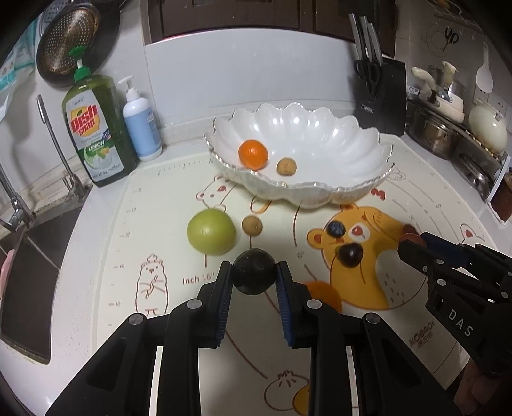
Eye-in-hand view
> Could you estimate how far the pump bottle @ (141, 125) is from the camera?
about 30.2 cm
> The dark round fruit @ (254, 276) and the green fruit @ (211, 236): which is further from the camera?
the green fruit
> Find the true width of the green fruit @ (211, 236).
about 4.7 cm
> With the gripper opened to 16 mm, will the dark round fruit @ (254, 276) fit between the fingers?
no
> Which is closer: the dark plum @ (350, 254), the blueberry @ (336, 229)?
the dark plum
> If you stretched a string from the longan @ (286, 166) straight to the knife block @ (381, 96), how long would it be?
about 35.2 cm
